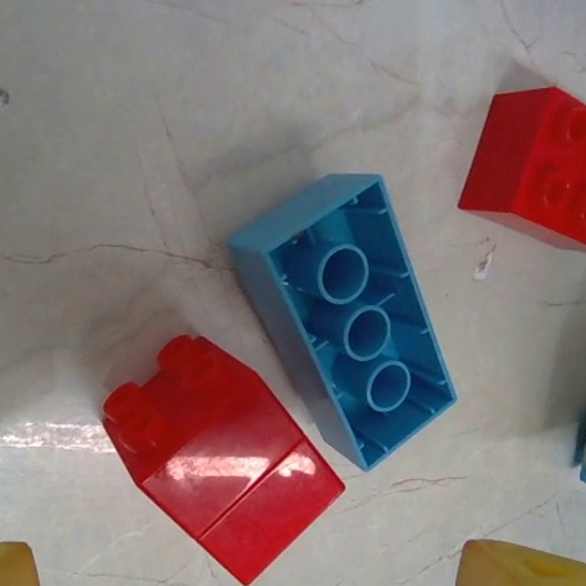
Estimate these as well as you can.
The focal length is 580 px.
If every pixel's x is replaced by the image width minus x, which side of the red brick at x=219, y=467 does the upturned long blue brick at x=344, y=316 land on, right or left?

left

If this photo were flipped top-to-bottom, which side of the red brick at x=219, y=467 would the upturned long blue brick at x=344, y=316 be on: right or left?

right

